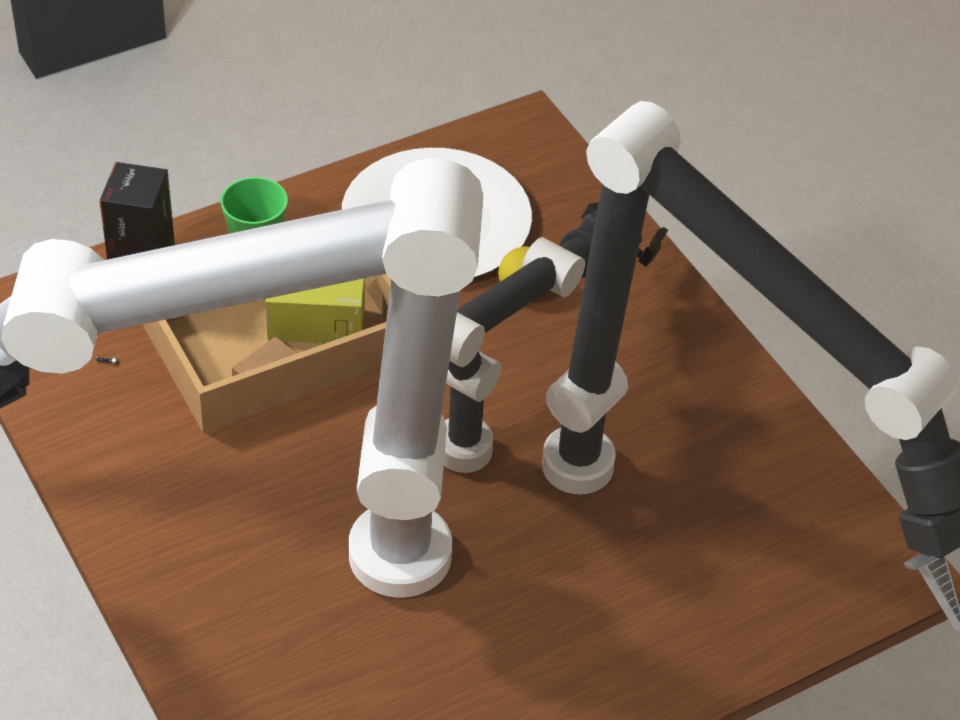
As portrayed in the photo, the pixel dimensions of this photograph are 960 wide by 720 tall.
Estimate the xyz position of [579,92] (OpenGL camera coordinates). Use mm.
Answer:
(214, 576, -4443)

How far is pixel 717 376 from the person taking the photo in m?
2.697

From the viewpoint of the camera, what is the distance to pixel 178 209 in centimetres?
415.4

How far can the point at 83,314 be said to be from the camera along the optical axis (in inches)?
82.17

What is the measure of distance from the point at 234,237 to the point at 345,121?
230.5 cm

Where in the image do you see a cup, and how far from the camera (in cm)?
(253,204), 280.7 cm

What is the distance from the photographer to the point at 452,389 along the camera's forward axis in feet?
8.166

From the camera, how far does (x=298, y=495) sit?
8.326 feet

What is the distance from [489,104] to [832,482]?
1.992m

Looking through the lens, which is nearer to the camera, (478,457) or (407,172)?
(407,172)

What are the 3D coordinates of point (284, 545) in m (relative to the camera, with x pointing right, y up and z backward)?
(-0.235, -0.223, -2.487)

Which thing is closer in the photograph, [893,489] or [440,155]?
[440,155]

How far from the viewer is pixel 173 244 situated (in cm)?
272.6

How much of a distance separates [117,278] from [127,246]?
57.0cm

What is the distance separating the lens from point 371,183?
2.891 metres

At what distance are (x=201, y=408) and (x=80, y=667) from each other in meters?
1.028

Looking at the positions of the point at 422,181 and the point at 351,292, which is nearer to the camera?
the point at 422,181

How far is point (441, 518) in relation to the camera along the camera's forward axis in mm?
2482
